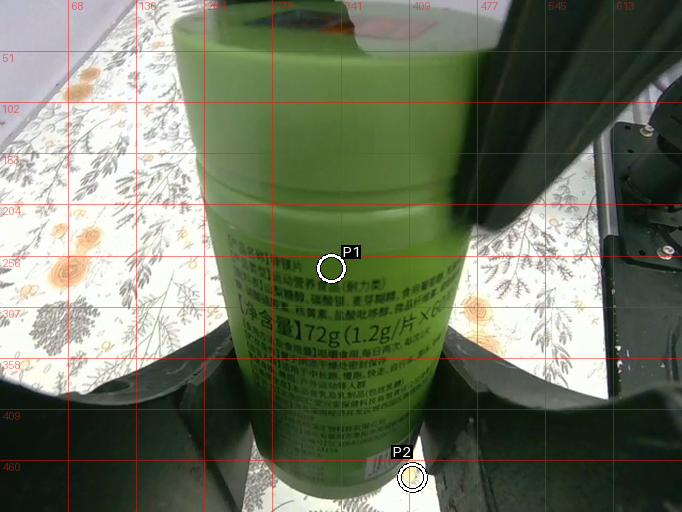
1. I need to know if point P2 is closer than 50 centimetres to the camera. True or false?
true
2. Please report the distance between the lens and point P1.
6.2 centimetres.
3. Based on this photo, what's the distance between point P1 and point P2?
Looks like 31.3 centimetres.
